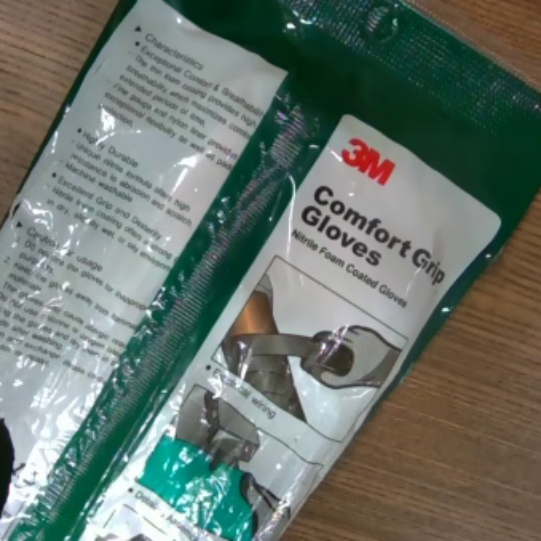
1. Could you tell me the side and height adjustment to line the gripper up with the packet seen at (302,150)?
right 7 mm; up 32 mm
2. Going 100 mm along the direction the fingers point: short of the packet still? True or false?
false
